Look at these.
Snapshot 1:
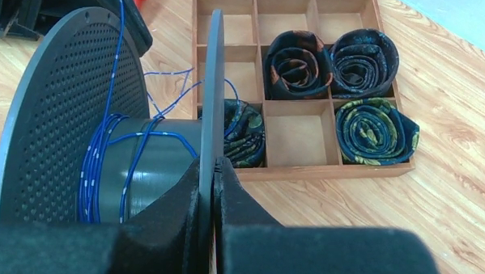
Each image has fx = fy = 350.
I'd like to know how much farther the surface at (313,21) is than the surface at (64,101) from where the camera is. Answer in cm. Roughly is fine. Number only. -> 36
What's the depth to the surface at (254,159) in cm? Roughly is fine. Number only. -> 41
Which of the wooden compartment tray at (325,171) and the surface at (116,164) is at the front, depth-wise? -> surface at (116,164)
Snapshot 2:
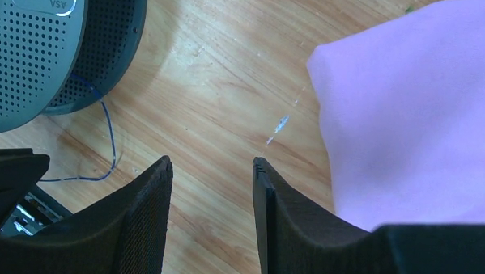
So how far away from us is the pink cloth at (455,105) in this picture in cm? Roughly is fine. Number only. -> 19
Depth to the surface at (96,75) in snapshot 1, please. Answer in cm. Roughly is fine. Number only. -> 16
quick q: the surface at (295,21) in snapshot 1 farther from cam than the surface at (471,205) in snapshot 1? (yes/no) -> Yes.
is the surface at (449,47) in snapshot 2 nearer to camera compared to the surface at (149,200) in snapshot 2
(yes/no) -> No.
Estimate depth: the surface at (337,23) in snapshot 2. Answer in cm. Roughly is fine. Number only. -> 22
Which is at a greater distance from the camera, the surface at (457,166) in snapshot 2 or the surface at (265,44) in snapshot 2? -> surface at (265,44) in snapshot 2
